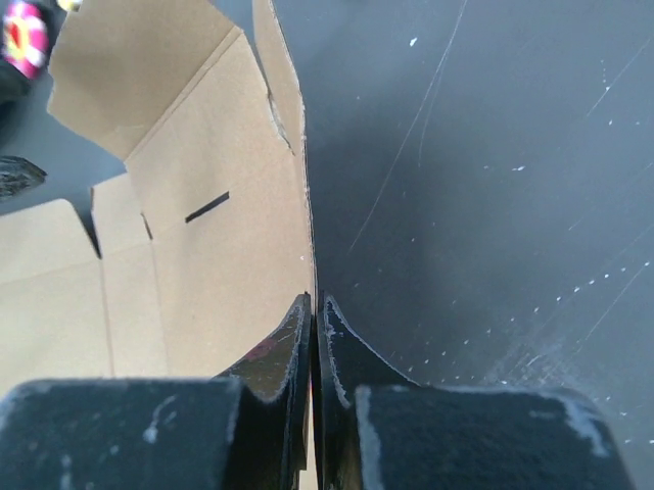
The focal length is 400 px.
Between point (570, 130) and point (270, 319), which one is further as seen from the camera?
point (570, 130)

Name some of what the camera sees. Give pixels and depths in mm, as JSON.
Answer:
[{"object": "paper box", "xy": [225, 255], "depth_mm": 229}]

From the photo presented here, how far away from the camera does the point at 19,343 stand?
34.8 cm

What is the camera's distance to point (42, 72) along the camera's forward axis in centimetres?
39.0

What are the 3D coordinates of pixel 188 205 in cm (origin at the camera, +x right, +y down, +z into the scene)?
(-8.8, -2.7, 25.5)

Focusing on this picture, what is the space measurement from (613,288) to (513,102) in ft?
0.409

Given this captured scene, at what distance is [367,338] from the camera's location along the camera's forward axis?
0.871 ft

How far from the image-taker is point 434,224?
258 millimetres

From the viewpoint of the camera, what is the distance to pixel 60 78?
0.738 feet

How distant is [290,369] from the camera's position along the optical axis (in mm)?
83

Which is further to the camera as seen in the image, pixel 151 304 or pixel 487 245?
pixel 151 304

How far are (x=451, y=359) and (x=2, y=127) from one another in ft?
1.568

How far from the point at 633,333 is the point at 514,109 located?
14.6cm

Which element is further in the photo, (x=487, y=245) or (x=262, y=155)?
(x=487, y=245)

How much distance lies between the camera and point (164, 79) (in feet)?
0.741

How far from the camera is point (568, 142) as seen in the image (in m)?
0.236

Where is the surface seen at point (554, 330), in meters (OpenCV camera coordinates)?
(0.132, 0.048, 0.230)

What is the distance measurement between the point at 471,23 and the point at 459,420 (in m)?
0.292
